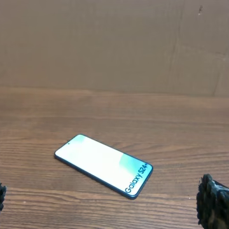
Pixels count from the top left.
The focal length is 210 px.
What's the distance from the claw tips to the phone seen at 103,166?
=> 24.6 centimetres.
